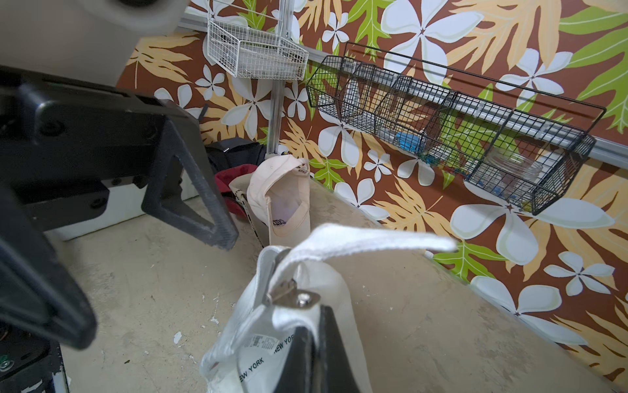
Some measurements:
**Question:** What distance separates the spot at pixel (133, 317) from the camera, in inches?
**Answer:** 15.1 inches

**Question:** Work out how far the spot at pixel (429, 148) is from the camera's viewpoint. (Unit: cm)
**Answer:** 58.5 centimeters

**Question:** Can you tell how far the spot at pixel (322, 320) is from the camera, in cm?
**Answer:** 8.3 centimeters

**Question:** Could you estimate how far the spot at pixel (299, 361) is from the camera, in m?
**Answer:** 0.065 meters

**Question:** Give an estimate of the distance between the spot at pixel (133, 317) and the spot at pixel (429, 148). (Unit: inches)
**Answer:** 28.7 inches

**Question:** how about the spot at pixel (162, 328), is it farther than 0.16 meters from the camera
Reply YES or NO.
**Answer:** YES

